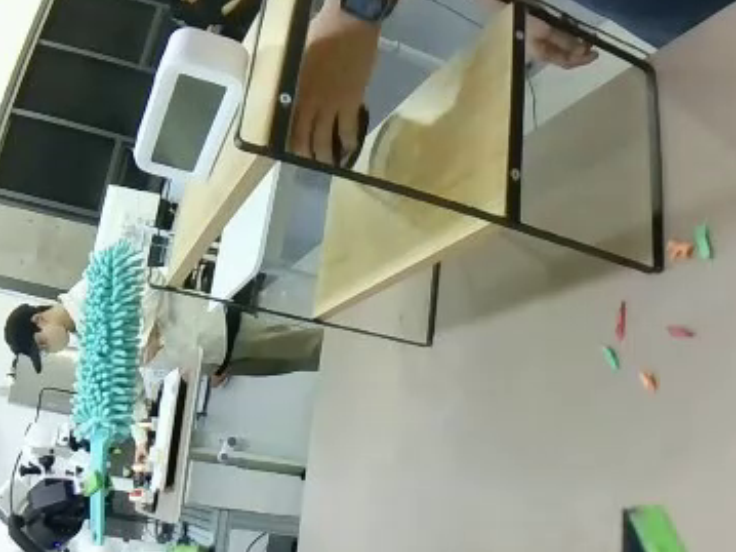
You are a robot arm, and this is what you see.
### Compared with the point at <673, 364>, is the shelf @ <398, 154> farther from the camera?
yes

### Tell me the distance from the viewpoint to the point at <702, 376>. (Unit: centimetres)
51.1 centimetres

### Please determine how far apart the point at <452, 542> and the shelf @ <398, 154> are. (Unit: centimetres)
42.1 centimetres

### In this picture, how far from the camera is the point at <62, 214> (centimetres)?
565.2 centimetres

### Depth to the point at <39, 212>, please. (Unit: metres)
5.588 metres

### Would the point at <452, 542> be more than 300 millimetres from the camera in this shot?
yes

